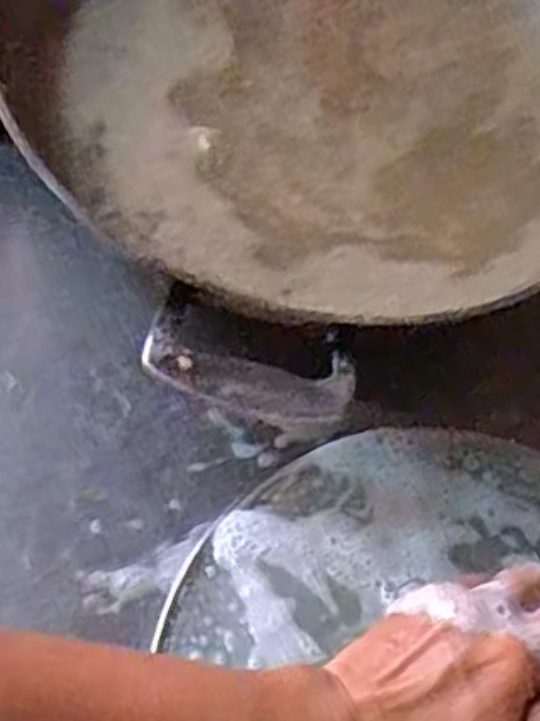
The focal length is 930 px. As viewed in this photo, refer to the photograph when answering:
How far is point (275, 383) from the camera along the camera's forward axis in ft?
1.248

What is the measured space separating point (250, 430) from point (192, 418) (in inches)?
1.22

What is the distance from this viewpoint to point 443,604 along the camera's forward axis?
1.158ft

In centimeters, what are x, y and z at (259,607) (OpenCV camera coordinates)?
(-0.4, 10.9, 41.1)

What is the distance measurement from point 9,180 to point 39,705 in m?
0.330

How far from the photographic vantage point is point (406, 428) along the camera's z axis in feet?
1.574

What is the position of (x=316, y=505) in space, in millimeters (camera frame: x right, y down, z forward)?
(22, 69, 444)

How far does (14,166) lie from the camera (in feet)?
1.764

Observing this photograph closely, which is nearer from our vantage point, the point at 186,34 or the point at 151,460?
the point at 151,460

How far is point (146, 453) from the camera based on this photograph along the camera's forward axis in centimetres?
46.9

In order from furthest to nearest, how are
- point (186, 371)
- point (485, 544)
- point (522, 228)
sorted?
point (522, 228), point (485, 544), point (186, 371)

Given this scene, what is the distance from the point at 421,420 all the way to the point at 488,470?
0.043 meters

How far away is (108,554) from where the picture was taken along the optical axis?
0.438 m

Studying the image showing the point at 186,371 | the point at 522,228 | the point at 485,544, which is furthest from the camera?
the point at 522,228

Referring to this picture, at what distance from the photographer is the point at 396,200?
0.495 meters

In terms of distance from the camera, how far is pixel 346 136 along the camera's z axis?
1.688 feet

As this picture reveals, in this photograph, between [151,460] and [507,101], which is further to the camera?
[507,101]

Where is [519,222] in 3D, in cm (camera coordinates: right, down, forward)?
(13.4, -7.5, 49.4)

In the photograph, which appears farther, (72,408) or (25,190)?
(25,190)

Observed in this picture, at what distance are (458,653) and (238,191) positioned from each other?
26.2 cm

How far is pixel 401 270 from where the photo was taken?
0.475 metres

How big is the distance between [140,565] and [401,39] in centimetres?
33.9

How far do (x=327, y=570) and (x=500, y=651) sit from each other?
10.4cm
